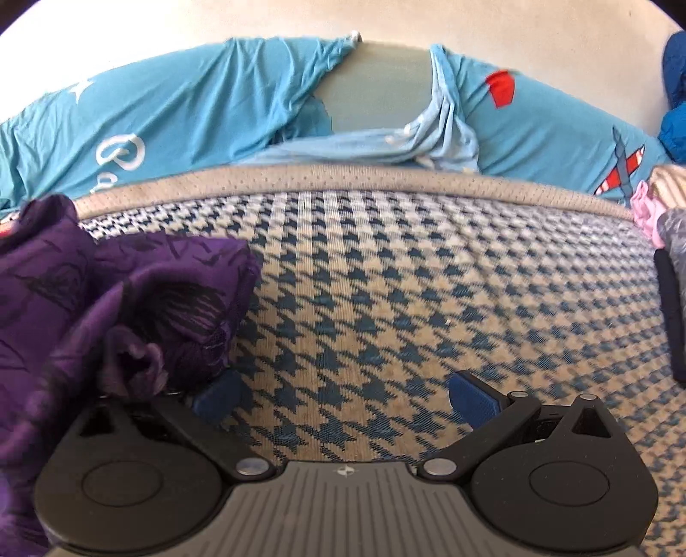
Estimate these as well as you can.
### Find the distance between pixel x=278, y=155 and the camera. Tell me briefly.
Roughly 12.1 in.

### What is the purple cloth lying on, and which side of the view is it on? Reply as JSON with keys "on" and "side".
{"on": "houndstooth fabric", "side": "left"}

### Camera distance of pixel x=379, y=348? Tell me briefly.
It's 7.5 in away.

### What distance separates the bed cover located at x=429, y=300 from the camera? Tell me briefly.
Depth: 8.5 in.

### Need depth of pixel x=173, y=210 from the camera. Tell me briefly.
Pixel x=173, y=210 sits about 11.3 in away.

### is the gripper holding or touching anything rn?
Touching the purple cloth, left finger

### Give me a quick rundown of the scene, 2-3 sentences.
A bed or similar soft surface with a dark and beige houndstooth fabric fills the middle of the view, with a crumpled purple patterned cloth on the left. Blue printed fabric runs along the back in front of a pale wall, and more bunched fabric sits at the right edge. The dark gripper is visible at the bottom.

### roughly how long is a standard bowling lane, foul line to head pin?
About 60 feet (18.3 m)

